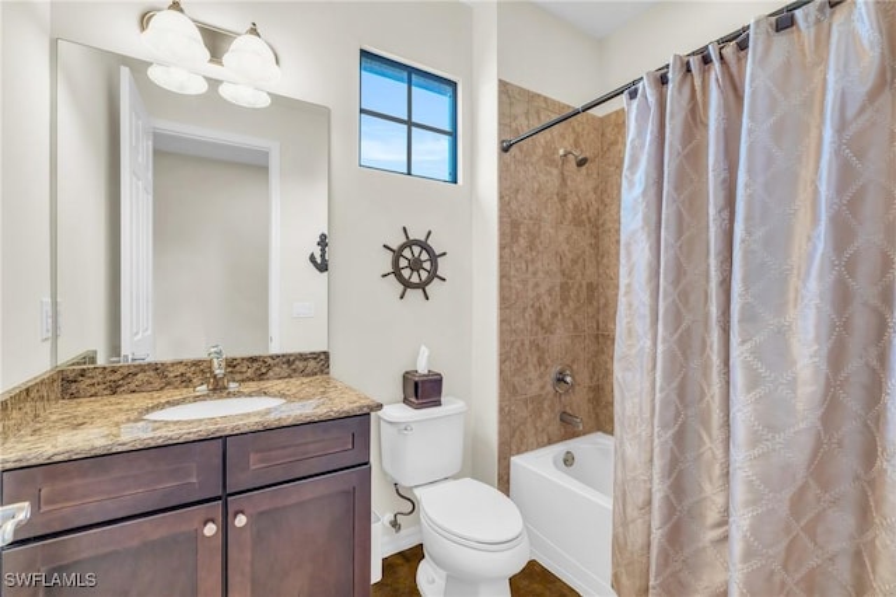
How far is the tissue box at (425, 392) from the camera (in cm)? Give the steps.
Endpoints: (402, 389), (443, 389)
Real span ≈ 18.9 cm
Span in pixels = 443 - 402 = 41 px
Focal length ≈ 410 px
Distance from the camera = focal length · real span / span in pixels = 410 · 18.9 / 41 = 189.0 cm
